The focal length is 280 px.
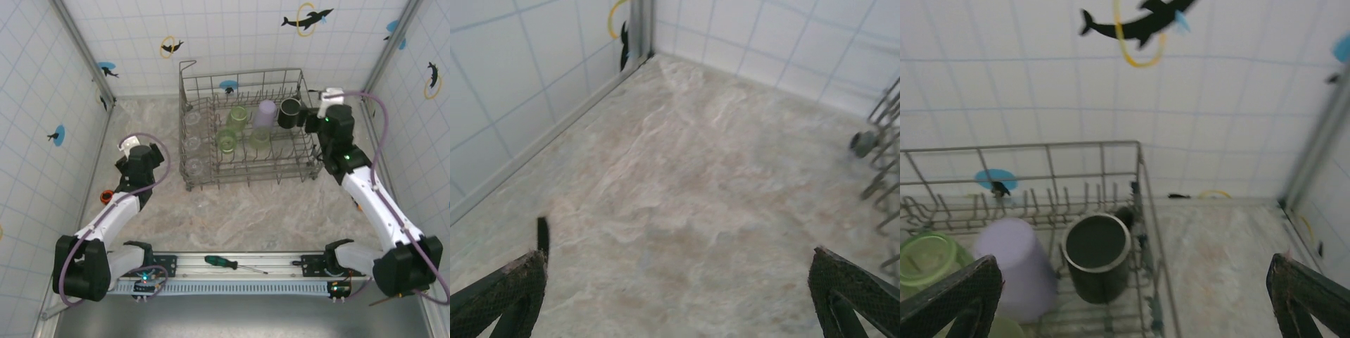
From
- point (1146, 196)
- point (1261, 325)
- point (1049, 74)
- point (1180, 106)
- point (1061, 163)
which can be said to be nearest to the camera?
point (1261, 325)

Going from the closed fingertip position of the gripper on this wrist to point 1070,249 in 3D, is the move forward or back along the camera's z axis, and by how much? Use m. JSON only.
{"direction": "forward", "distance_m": 0.223}

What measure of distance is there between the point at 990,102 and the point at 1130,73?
247 millimetres

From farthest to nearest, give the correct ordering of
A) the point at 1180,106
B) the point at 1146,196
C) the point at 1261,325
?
the point at 1146,196 → the point at 1180,106 → the point at 1261,325

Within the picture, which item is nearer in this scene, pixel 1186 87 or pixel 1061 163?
pixel 1186 87

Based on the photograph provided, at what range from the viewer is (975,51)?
423 mm

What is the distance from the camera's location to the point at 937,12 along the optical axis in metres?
0.390

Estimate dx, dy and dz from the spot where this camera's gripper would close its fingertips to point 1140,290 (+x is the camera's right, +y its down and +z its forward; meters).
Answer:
(0.017, 0.150, 0.328)

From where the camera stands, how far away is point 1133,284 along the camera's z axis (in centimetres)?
42.8

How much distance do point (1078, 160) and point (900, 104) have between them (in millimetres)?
322

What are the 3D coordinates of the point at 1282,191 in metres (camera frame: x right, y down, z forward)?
(0.339, 0.048, 0.599)

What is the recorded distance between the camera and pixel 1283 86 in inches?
18.01

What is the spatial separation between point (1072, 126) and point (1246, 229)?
14.94 inches

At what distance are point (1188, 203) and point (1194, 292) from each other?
0.209 meters

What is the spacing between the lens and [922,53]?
0.423 m

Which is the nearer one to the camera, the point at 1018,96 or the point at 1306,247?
the point at 1018,96

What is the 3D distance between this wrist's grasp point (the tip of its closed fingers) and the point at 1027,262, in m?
0.231

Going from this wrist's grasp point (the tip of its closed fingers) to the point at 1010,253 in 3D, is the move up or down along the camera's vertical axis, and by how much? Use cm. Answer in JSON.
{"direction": "down", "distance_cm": 5.2}

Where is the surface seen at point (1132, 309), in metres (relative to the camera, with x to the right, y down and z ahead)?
(0.008, 0.204, 0.397)

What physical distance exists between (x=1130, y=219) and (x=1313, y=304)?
345 millimetres

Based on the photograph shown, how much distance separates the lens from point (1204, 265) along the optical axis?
458 millimetres

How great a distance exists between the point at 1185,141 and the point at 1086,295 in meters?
0.321

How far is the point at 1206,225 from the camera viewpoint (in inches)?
20.72

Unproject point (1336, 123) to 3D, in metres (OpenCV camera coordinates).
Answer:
(0.356, -0.078, 0.464)

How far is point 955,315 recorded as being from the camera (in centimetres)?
7.3

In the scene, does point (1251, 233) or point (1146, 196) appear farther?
point (1146, 196)

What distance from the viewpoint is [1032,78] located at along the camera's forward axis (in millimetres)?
449
